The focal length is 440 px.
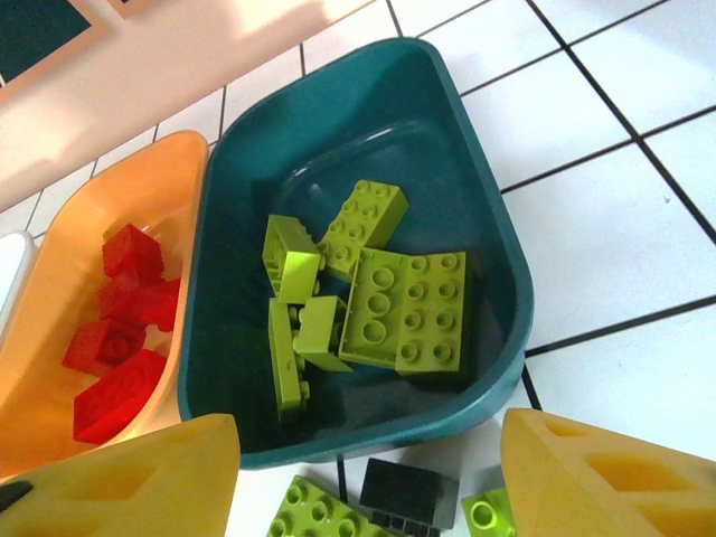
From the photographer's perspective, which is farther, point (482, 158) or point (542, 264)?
point (542, 264)

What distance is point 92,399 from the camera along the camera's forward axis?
289 millimetres

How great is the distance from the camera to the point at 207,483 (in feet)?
0.253

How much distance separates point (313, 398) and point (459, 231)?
0.414 feet

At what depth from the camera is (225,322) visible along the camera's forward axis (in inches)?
9.84

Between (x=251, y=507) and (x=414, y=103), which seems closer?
(x=251, y=507)

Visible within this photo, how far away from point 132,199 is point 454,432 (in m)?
0.334

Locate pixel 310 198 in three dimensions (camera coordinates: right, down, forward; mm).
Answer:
(-35, -55, 329)

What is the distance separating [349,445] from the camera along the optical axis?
15.7 centimetres

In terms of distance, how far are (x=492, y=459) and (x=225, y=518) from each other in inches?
5.58

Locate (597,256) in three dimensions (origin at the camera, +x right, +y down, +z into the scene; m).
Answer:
(0.120, -0.008, 0.219)

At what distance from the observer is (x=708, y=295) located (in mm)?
189

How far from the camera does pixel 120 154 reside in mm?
529

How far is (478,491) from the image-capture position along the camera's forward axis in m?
0.190

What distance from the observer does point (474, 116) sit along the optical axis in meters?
0.304

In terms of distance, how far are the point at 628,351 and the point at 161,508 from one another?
196 millimetres

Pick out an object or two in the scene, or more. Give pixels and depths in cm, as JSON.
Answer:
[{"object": "black brick", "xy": [410, 492], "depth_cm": 17.3}]

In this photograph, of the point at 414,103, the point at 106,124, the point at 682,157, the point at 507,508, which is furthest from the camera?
the point at 106,124
